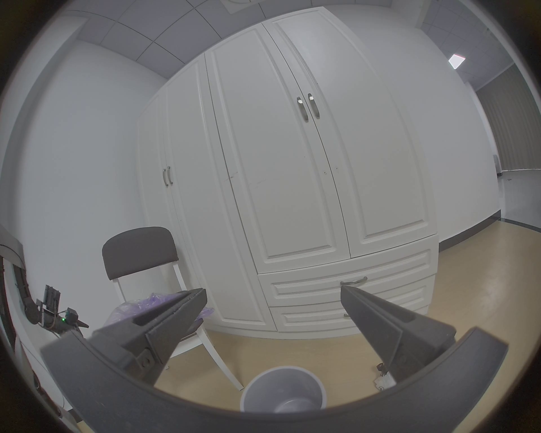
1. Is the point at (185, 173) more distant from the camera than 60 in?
nope
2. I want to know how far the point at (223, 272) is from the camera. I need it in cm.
The depth is 69.3 cm.
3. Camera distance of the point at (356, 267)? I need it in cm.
49.8 cm, roughly.
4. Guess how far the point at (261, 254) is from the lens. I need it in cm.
Roughly 61.3 cm.
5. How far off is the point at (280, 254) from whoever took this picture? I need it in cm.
59.0 cm or so.
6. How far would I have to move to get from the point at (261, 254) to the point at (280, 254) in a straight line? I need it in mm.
roughly 80 mm
